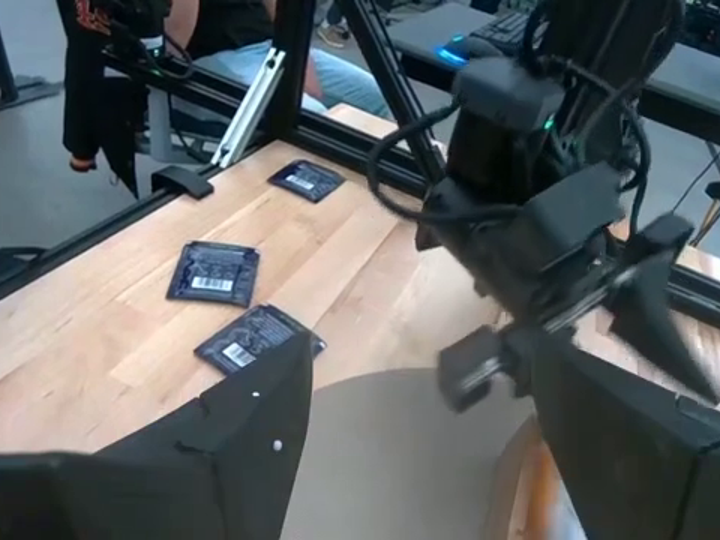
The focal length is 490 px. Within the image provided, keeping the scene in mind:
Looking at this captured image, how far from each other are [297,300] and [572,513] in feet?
0.843

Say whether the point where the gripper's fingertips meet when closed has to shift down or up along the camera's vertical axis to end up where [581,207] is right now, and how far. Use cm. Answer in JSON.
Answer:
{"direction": "up", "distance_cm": 5.1}

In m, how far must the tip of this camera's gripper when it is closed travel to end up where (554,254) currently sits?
0.165

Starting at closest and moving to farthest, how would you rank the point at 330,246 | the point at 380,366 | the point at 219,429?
the point at 219,429 → the point at 380,366 → the point at 330,246

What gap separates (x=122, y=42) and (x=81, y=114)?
100.9cm

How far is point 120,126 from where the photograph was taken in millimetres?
1484

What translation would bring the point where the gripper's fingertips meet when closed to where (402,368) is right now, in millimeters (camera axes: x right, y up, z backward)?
(19, -58, -275)

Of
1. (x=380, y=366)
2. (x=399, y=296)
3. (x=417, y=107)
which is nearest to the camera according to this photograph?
(x=380, y=366)

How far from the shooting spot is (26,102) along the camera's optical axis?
2.214 m

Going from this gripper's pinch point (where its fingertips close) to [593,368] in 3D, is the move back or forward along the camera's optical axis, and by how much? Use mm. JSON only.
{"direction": "back", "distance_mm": 24}

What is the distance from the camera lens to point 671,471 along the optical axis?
0.203ft

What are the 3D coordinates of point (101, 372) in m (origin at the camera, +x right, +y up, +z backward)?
(-0.172, -0.068, -0.328)

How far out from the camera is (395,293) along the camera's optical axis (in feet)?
1.482

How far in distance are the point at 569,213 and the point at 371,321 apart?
0.700 ft

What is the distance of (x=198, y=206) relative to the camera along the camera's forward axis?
0.492m

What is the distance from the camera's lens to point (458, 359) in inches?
9.74

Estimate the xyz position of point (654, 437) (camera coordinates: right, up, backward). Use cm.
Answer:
(4.1, -2.3, -6.5)

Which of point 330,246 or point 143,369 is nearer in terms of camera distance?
point 143,369

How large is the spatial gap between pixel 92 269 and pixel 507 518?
352 millimetres

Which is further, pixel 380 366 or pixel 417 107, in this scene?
pixel 417 107

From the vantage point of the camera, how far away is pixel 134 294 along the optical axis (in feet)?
1.265

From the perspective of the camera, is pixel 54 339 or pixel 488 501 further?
pixel 54 339

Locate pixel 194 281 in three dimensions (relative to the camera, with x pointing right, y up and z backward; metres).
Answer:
(-0.135, -0.009, -0.403)

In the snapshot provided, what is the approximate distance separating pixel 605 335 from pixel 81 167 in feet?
5.526

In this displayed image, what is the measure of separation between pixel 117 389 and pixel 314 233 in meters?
0.238

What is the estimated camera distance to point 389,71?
1.748 feet

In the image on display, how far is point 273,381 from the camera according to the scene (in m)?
0.079
